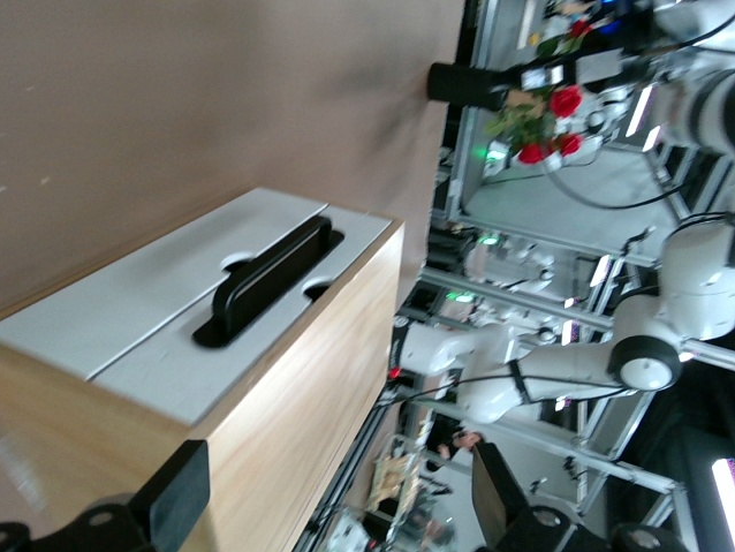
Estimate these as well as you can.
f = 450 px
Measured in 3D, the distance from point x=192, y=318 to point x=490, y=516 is 27.2 centimetres.
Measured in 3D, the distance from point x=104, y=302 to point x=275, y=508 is 21.6 centimetres.
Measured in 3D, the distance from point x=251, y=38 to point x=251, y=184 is 17.0 centimetres.
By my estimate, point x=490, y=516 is 12.5 centimetres from the camera.
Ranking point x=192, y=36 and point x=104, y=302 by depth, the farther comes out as point x=192, y=36.
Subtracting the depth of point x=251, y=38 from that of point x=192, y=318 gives -17.3 centimetres.
